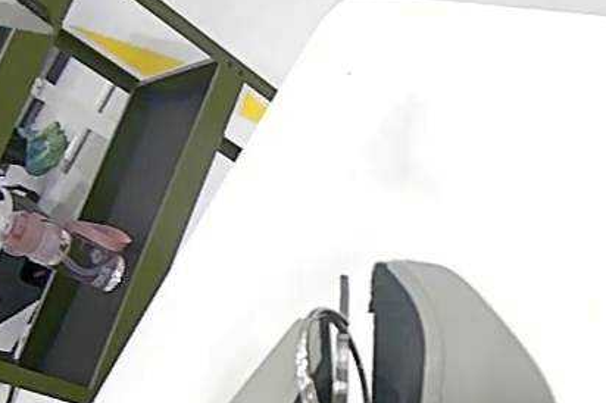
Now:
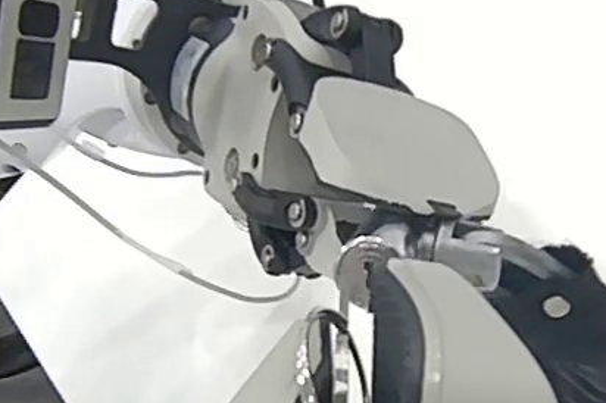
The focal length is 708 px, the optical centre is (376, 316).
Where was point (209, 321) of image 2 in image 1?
out of view
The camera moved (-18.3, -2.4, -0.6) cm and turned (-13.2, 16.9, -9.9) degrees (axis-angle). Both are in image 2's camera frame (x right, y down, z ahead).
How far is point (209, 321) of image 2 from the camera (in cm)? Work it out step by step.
Same point in image 1: out of view, so can't triangulate
Depth by eye ≈ 54.2 cm
